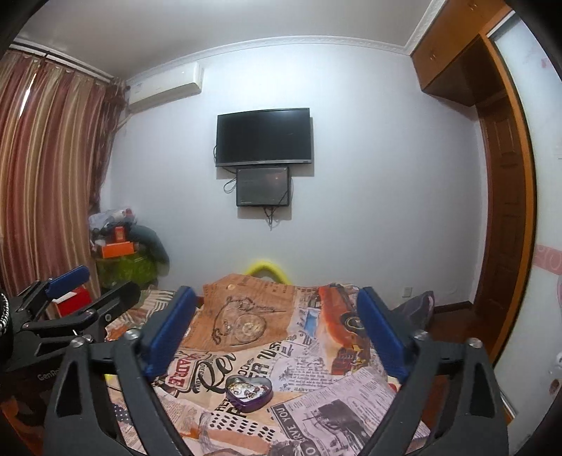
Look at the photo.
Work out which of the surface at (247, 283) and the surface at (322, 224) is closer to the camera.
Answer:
The nearer one is the surface at (247, 283).
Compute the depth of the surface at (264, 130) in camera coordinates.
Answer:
It's roughly 1.51 m from the lens.
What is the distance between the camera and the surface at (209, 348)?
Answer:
Looks like 0.68 m.
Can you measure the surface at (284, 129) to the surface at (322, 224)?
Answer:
I get 0.77 m.
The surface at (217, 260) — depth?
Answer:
It's about 1.76 m away.
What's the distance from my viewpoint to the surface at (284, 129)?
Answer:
The depth is 1.49 m.
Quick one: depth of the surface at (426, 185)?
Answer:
Looks like 1.43 m.
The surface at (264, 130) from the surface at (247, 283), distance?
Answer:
I get 1.13 m.
